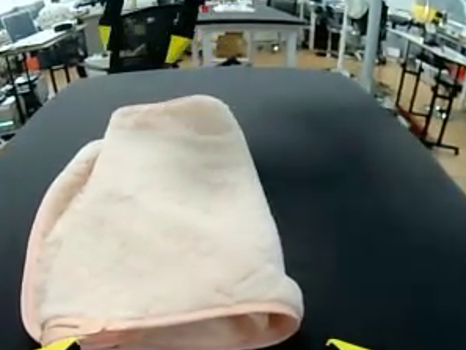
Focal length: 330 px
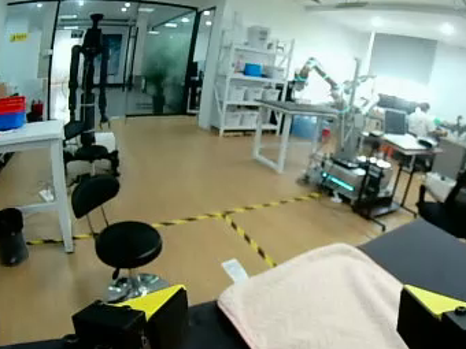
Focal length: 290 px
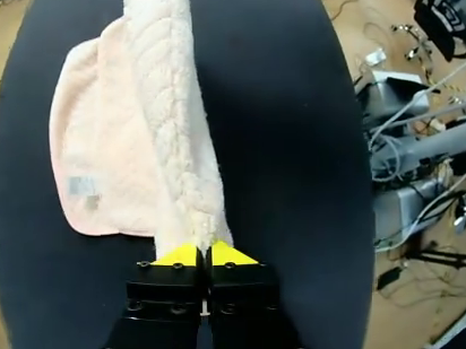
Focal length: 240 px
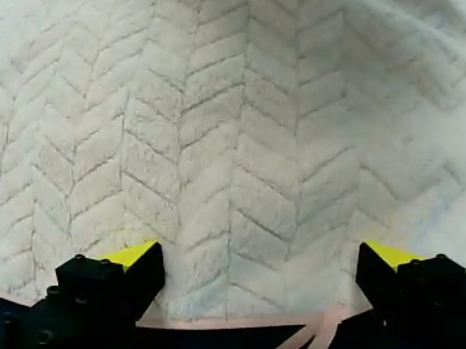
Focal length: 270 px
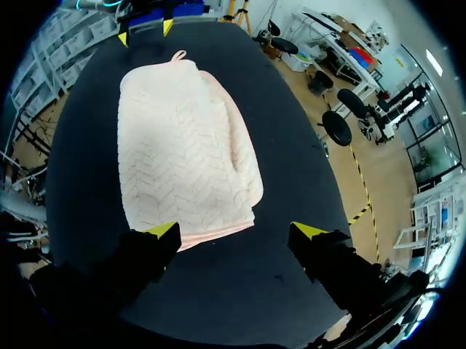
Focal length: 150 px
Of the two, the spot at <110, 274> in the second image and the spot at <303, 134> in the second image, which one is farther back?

The spot at <303, 134> in the second image.

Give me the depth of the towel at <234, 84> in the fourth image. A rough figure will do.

5 in.

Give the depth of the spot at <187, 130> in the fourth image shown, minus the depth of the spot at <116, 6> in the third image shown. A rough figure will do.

-8 in.

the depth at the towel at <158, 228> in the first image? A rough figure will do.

9 in.

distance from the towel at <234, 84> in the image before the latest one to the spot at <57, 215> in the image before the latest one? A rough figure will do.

4 in.

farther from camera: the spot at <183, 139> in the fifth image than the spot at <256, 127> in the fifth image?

No.

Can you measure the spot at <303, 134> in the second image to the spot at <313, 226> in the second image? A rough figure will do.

100 in.

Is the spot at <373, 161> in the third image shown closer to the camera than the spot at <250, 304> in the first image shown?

No.

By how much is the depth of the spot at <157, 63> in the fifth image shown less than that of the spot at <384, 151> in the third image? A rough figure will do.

24 in.

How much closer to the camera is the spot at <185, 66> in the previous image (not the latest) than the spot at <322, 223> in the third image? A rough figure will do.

9 in.

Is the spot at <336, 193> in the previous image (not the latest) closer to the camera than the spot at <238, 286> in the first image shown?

Yes.

